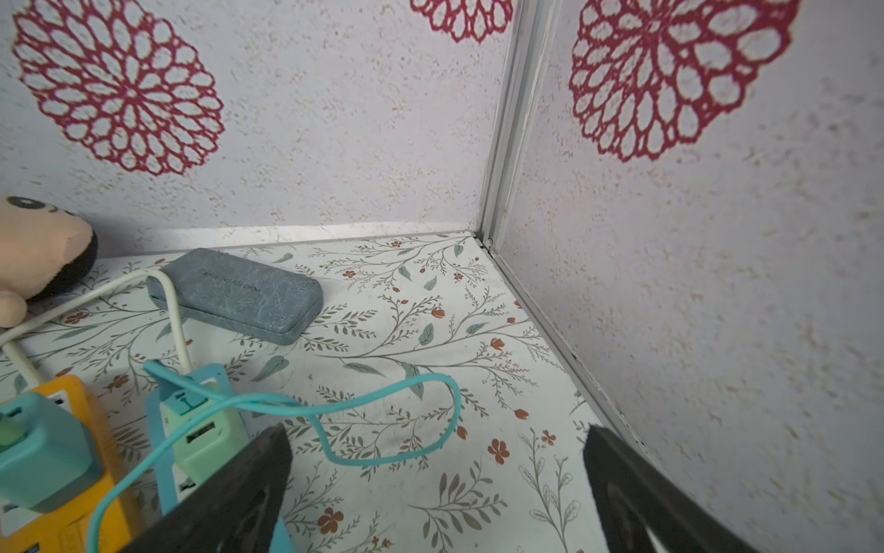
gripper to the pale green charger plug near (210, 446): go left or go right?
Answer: left
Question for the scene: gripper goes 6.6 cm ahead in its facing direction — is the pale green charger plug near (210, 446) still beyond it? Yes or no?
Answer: No
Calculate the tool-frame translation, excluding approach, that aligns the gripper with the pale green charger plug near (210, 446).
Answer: 11.9 cm left / 5.9 cm down
